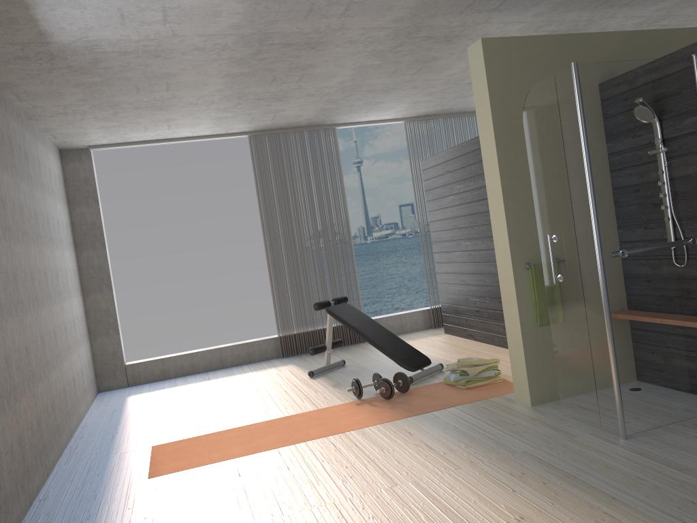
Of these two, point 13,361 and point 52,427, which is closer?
point 13,361

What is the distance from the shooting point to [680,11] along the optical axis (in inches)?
195

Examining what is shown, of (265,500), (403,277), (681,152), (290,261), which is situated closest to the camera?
(265,500)

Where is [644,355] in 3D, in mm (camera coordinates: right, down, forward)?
(1644, 520, 3356)

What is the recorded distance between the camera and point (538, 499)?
2.77 meters

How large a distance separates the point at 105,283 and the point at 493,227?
463 cm

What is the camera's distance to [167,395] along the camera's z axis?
20.2 ft

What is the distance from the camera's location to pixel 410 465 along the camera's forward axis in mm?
3393

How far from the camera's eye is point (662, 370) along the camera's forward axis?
11.1 feet

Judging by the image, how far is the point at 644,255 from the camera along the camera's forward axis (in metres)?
3.36

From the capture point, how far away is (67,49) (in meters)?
3.85

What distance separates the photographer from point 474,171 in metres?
6.17

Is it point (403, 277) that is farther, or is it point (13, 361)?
point (403, 277)

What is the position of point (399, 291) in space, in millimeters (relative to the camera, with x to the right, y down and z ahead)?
(3122, 1865, 37166)

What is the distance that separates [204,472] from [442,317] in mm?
4810

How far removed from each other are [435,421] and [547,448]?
92cm

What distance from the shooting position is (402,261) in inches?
1457

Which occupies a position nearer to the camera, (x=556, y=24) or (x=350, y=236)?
(x=556, y=24)

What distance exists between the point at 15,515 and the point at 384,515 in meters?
2.05

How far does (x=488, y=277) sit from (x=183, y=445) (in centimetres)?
341

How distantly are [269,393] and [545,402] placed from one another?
8.42ft

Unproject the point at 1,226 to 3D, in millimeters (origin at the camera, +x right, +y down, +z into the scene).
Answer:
(-2242, -226, 3895)

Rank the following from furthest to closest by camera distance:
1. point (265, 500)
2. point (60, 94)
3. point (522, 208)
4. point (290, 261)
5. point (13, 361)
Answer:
point (290, 261) → point (60, 94) → point (522, 208) → point (13, 361) → point (265, 500)
